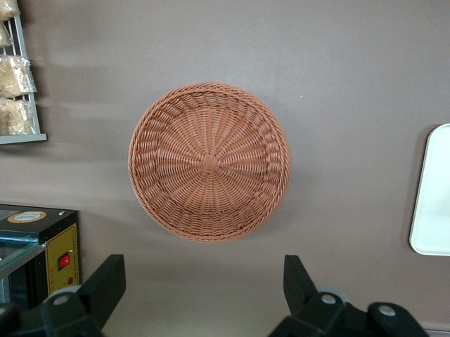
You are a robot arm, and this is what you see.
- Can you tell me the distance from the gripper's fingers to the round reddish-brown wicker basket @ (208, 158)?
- 378 mm
